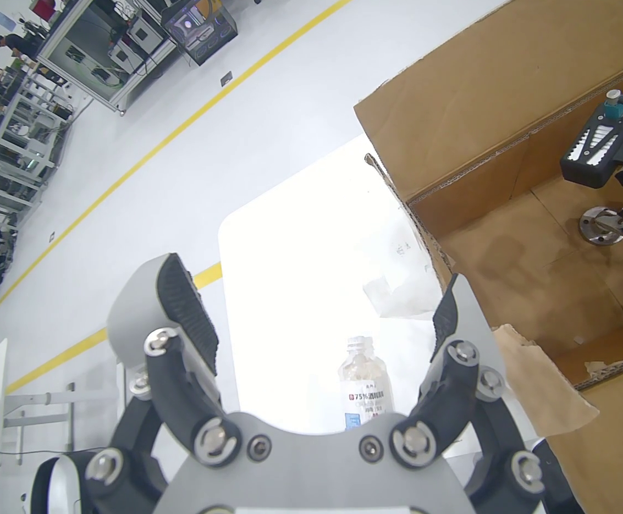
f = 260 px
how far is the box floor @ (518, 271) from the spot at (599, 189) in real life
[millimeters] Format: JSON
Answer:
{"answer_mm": 166}
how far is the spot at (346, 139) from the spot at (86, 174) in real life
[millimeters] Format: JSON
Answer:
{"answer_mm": 3238}
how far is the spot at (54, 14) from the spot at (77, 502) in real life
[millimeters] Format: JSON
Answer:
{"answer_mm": 4081}
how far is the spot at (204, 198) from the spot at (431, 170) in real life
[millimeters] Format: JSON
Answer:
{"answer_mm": 1761}
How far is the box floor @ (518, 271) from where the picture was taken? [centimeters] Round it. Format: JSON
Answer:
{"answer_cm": 36}
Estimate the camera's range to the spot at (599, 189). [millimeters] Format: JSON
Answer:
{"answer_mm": 339}
